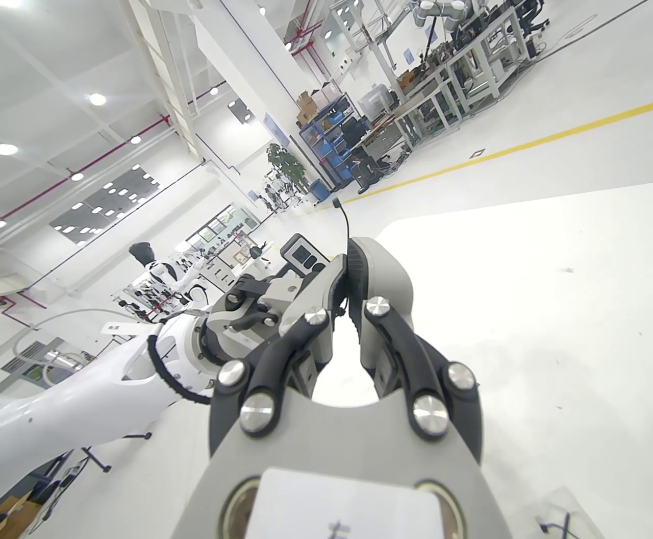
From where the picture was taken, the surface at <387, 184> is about 346.5 centimetres away.
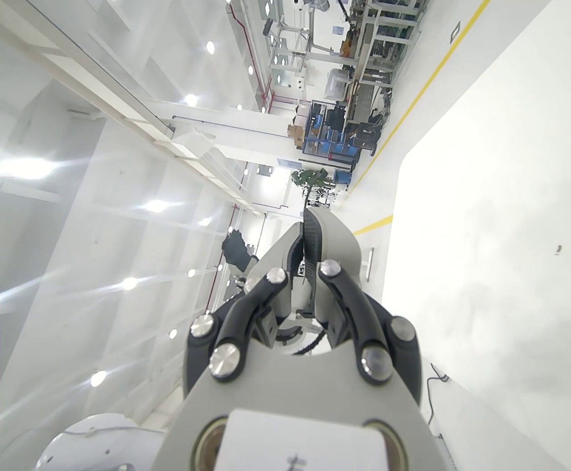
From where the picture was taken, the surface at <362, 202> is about 380.5 centimetres away.
